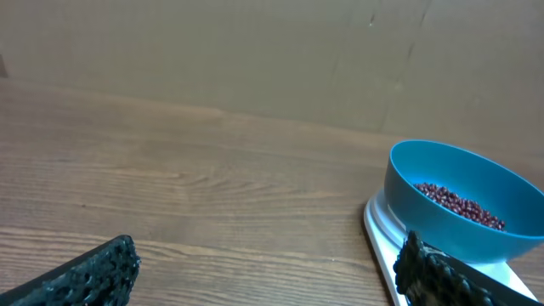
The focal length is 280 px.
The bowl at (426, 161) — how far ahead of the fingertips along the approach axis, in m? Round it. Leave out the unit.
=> 0.26
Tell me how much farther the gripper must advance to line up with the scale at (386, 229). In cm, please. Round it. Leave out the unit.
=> 17
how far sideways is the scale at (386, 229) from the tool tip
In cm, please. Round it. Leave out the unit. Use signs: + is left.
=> -13
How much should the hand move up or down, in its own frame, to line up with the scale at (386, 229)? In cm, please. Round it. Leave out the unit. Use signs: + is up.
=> -14
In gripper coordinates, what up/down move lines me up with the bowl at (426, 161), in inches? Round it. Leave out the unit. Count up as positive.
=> -4
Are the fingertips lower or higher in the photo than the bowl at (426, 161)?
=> lower
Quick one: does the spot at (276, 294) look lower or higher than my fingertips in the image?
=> lower
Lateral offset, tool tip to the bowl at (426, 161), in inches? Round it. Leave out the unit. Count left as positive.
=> -8
